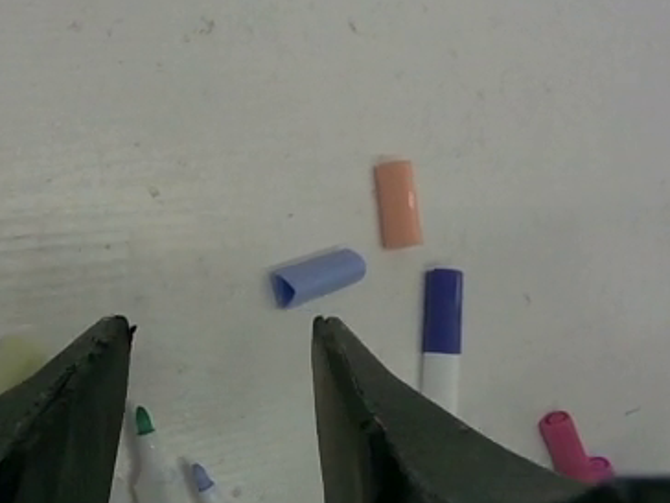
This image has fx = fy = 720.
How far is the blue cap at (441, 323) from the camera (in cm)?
25.2
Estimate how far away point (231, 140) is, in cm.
22.9
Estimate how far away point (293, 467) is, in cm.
22.5
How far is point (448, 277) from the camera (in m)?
0.26
